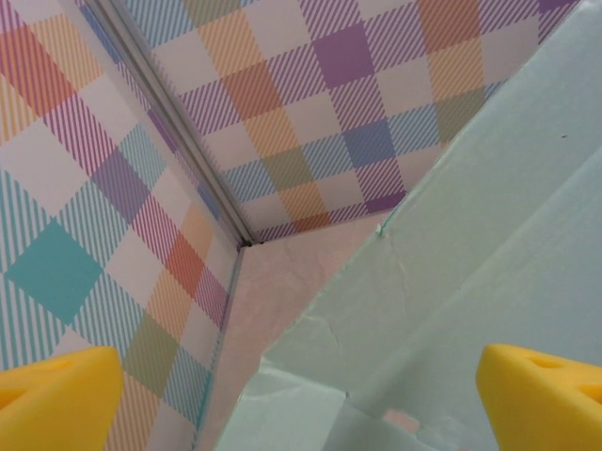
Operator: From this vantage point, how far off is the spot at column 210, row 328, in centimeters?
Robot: 66.6 cm
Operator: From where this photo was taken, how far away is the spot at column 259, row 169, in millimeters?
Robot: 789 mm
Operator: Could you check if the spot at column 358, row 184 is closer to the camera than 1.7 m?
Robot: Yep
